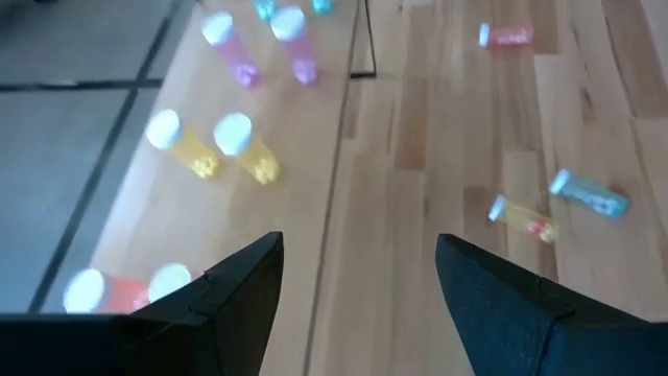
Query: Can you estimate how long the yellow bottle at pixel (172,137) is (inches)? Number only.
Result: 2.5
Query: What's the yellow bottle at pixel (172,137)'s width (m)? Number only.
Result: 0.023
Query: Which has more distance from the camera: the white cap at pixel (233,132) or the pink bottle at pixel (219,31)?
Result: pink bottle
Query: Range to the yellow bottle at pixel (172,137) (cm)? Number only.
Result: 23.5
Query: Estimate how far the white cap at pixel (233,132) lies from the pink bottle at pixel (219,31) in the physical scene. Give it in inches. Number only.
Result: 4.3
